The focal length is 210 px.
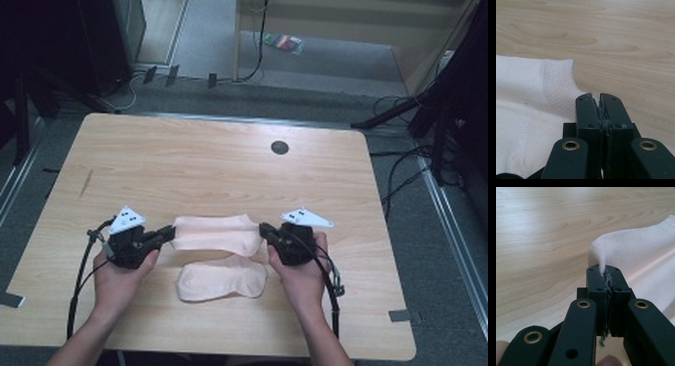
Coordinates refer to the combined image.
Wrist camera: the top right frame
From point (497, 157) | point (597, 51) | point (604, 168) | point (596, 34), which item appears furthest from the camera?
point (596, 34)

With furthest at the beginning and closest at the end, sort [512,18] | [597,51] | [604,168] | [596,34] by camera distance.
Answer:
[512,18] > [596,34] > [597,51] > [604,168]

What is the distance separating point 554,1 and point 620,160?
0.302m

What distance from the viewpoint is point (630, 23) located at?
10.16 inches

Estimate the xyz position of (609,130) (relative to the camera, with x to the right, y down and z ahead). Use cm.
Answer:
(0.9, 1.5, 8.0)

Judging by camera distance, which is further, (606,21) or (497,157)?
(606,21)

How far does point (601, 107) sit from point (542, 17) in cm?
24.0

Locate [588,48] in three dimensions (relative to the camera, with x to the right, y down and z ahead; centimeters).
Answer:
(0.4, -4.5, 24.3)

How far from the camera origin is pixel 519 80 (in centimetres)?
14.0

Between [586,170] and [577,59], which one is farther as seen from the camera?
[577,59]

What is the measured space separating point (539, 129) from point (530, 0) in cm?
28.1

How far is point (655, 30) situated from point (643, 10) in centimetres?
4.4

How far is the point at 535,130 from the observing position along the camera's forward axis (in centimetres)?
12.6

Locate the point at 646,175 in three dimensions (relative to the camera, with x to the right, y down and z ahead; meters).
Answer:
(0.017, 0.024, 0.059)

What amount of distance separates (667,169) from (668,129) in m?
0.114

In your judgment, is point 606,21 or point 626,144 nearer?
point 626,144

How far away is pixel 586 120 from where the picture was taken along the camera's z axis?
83 millimetres

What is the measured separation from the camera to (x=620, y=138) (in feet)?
0.252

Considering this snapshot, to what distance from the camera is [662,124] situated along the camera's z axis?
16.9cm

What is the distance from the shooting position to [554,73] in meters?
0.134

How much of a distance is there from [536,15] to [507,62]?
6.94 inches

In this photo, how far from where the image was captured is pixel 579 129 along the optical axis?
3.05 inches

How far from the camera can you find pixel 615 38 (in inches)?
9.63
